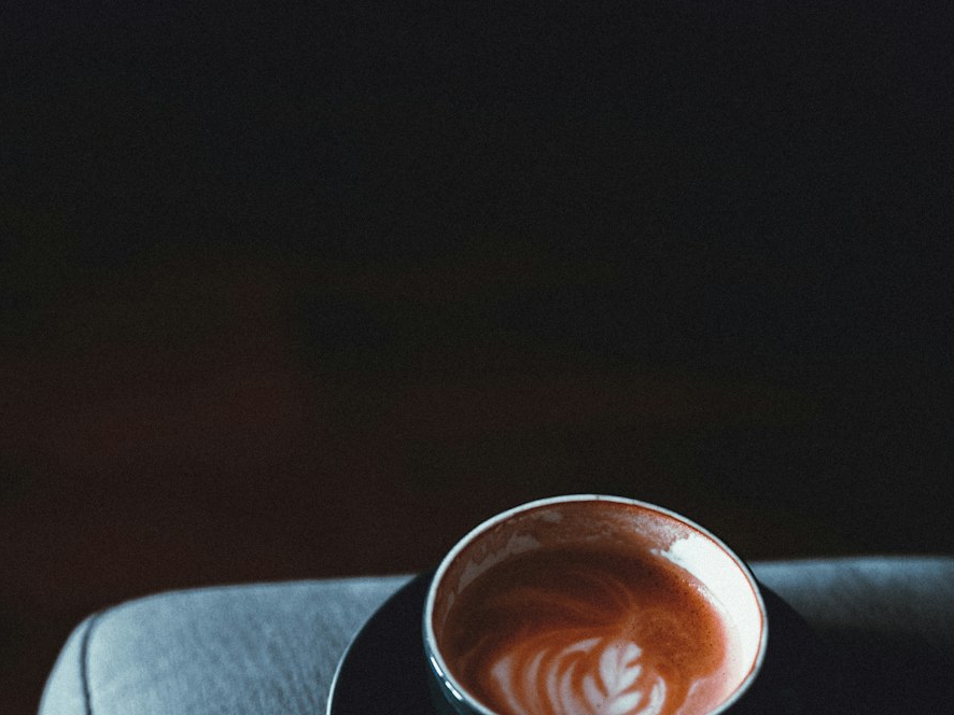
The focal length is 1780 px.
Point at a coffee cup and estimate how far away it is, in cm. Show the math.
Position in the image: (597, 657)
Edge pixels: (425, 605), (758, 709)
Span in the image = √((758 − 425)² + (709 − 605)²) = 349 px
Physical span ≈ 9.6 cm
Depth = focal length × physical span / span in the image = 1780 × 9.6 / 349 = 49.0 cm
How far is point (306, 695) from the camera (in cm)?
55.1
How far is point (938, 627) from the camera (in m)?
0.56
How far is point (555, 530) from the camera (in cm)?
50.5
